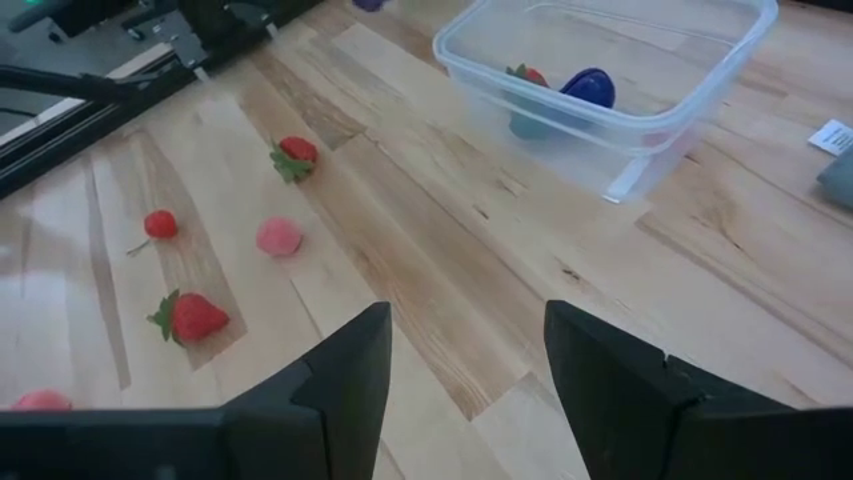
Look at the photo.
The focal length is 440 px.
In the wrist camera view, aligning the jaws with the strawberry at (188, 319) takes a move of eighteen centimetres to the left and ten centimetres down.
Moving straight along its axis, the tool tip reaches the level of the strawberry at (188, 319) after sixteen centimetres.
